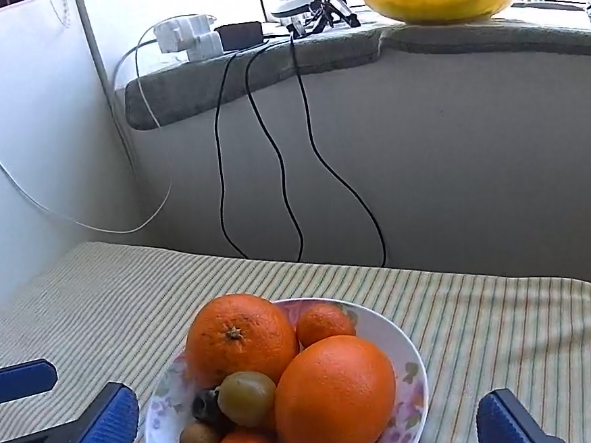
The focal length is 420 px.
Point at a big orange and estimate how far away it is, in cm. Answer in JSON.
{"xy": [337, 392], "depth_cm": 19.2}
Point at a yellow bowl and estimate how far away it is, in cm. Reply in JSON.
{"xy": [412, 2], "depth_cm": 35.3}
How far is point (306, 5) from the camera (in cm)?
67.3
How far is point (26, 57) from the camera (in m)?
0.44
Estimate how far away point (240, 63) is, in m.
0.46
